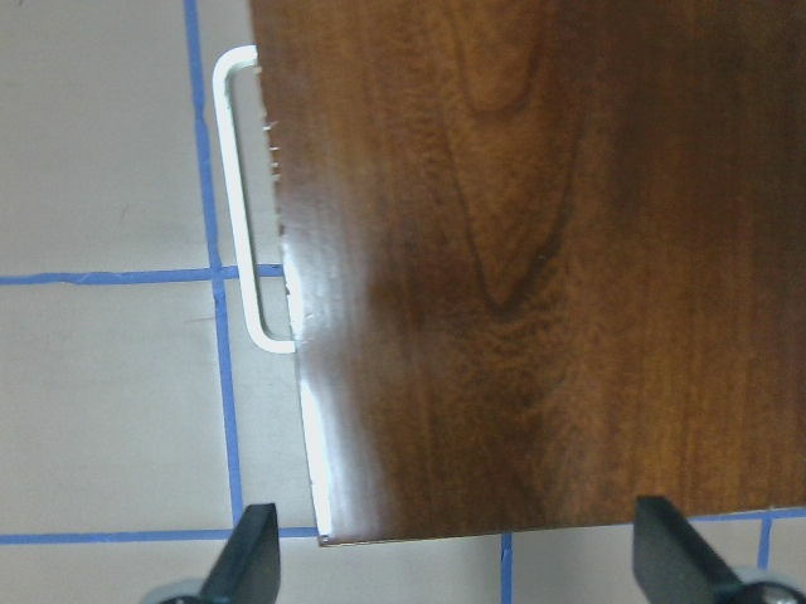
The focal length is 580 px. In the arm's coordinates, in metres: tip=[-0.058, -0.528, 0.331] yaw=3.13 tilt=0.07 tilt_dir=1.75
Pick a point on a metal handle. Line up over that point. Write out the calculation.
Metal handle: pixel (228, 66)
Going straight down, the gripper lands at: (428, 379)
Error right in the image ≈ -0.107 m
Error up in the image ≈ 0.159 m
Image right, in the arm's axes = (cos(yaw), sin(yaw)) = (cos(3.13), sin(3.13)) = (-1.000, 0.012)
Image up, in the arm's axes = (-sin(yaw), cos(yaw)) = (-0.012, -1.000)
Move = error right × image right + error up × image up = -0.107 × (-1.000, 0.012) + 0.159 × (-0.012, -1.000) = (0.105, -0.160) m
Target = tip + move = (-0.058, -0.528) + (0.105, -0.160) = (0.047, -0.688) m
Length of the move = √(0.105² + (-0.160)²) = 0.191 m
Lined up before moving (within 0.02 m)? 0.191 ≥ 0.02, so no
